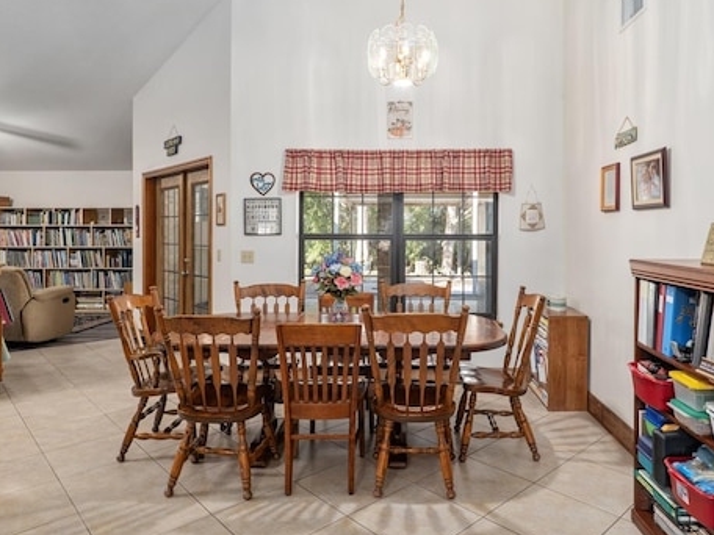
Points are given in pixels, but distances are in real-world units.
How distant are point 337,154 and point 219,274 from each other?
1.55 meters

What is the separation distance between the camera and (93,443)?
3.04 m

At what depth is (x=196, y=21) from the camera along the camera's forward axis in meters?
4.77

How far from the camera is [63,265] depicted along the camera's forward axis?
8.23 m

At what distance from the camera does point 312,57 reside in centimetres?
416

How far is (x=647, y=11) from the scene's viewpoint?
98.3 inches

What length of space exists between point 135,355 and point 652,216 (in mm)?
2920

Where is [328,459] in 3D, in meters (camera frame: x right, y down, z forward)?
(-0.15, 1.06, 2.73)

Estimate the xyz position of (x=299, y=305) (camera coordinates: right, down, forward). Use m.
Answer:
(-0.39, 0.27, 3.46)

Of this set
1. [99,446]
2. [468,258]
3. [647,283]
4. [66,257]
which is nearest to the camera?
[647,283]

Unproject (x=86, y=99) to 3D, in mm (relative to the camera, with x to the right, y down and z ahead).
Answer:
(-3210, -2029, 6028)

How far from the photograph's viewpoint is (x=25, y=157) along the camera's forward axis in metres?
7.77

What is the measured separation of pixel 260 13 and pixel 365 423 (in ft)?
11.5

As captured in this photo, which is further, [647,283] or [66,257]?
[66,257]

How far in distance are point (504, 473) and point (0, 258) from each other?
8.71 meters

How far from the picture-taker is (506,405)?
352cm

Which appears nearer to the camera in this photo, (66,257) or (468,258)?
(468,258)

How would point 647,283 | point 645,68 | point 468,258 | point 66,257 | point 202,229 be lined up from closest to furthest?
1. point 647,283
2. point 645,68
3. point 468,258
4. point 202,229
5. point 66,257

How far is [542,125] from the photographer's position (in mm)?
3971

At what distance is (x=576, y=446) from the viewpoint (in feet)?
9.09

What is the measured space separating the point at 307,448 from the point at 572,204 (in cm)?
272

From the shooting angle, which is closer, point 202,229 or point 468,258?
point 468,258

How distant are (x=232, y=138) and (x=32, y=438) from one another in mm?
2585
